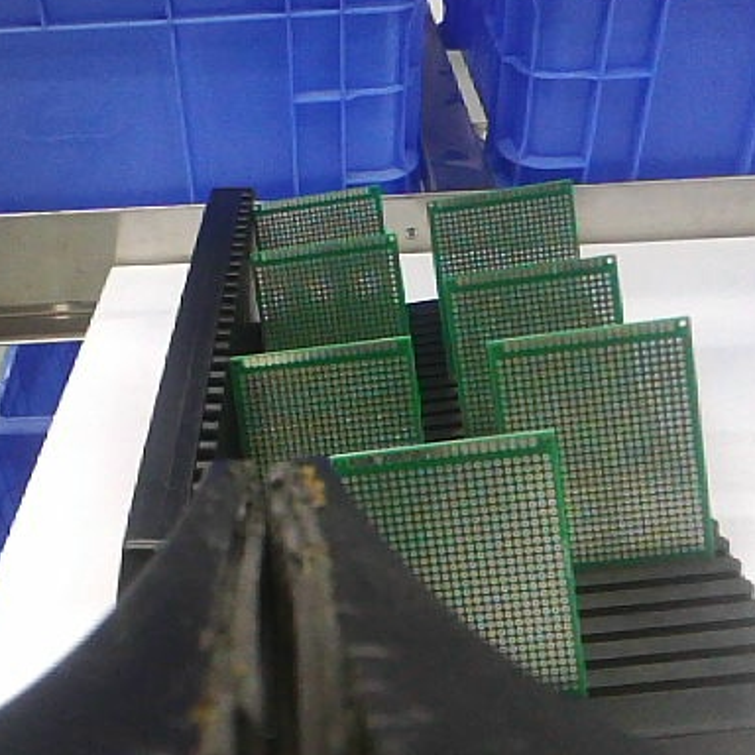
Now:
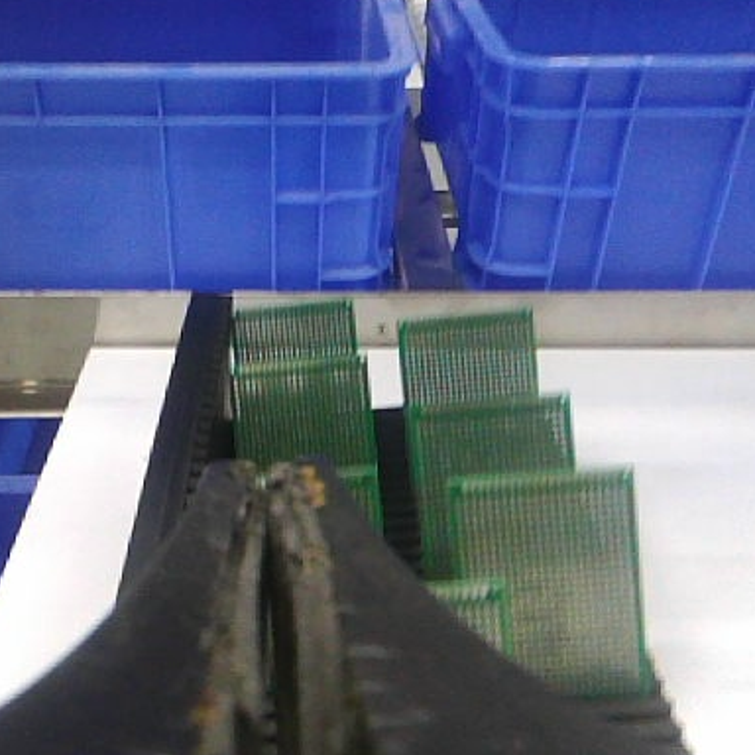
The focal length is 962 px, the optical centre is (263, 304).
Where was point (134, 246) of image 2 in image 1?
[151, 159]
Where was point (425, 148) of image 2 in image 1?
[450, 56]
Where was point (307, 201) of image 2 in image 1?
[328, 99]
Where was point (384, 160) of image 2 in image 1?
[407, 52]
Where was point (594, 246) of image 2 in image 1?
[633, 133]
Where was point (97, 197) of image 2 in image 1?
[109, 108]
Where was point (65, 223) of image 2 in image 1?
[79, 137]
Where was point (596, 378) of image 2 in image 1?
[640, 269]
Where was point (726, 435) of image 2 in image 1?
out of view
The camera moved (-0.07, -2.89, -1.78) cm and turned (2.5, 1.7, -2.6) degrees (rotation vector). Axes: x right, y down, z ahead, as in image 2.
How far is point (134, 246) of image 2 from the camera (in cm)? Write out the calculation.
Match in image 1: (151, 159)
Lens distortion: small
Corrected for the turn = (151, 159) rotated by (-2.5, -1.7, 2.6) degrees = (128, 196)
Shift in y = 196 − 246 = -50 px
Pixels from centre = 196 − 304 = -108 px
Depth = (focal length × move down − pixels from centre × move ahead) ÷ shift = (962 × (-2.89) − (-108) × (-1.78)) ÷ (-50) = (-2780.18 − 192.24) ÷ (-50) = -2972.42 ÷ (-50) = 59.4 cm
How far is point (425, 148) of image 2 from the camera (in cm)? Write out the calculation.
Match in image 1: (450, 56)
Lens distortion: small
Corrected for the turn = (450, 56) rotated by (-2.5, -1.7, 2.6) degrees = (429, 109)
Shift in y = 109 − 148 = -39 px
Pixels from centre = 109 − 304 = -195 px
Depth = (focal length × move down − pixels from centre × move ahead) ÷ shift = (962 × (-2.89) − (-195) × (-1.78)) ÷ (-39) = (-2780.18 − 347.1) ÷ (-39) = -3127.28 ÷ (-39) = 80.2 cm
